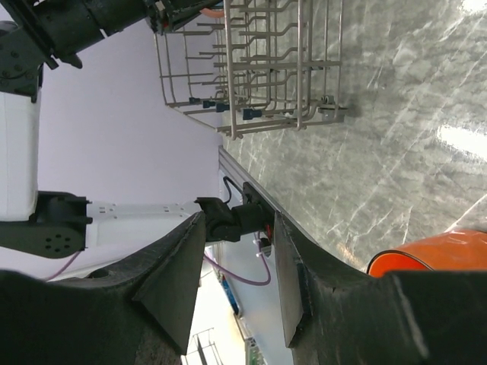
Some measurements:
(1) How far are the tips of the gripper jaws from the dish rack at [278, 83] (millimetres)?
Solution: 379
